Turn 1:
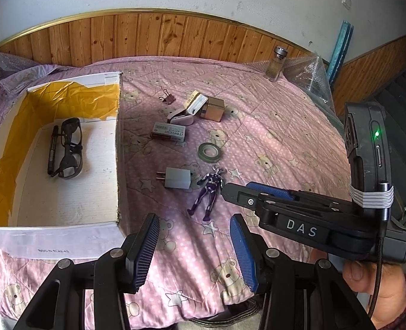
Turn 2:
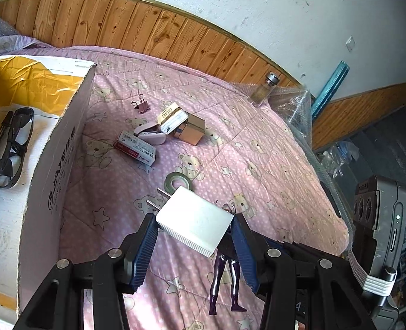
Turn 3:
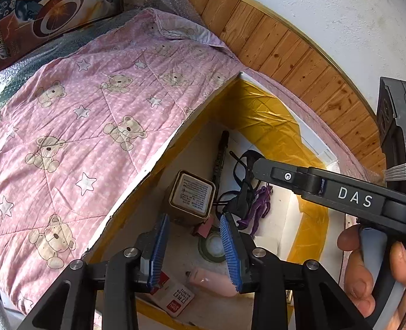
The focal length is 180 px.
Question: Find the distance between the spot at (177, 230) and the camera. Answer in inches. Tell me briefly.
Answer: Somewhere near 8.6 inches.

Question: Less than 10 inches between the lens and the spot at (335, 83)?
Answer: no

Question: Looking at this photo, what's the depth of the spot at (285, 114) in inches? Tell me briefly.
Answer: 10.3 inches.

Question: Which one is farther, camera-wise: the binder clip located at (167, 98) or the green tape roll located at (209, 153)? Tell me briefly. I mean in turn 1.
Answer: Looks like the binder clip.

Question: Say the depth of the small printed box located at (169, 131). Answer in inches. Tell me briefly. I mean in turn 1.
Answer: About 14.6 inches from the camera.

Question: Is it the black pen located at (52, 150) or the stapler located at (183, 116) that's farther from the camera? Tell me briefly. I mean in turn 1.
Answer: The stapler is further.

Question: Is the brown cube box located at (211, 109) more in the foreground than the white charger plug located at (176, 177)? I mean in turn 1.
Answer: no

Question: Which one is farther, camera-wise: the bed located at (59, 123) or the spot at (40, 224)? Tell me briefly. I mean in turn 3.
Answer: My answer is the bed located at (59, 123).

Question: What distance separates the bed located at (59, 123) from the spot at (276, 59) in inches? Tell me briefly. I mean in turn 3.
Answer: My estimate is 25.4 inches.

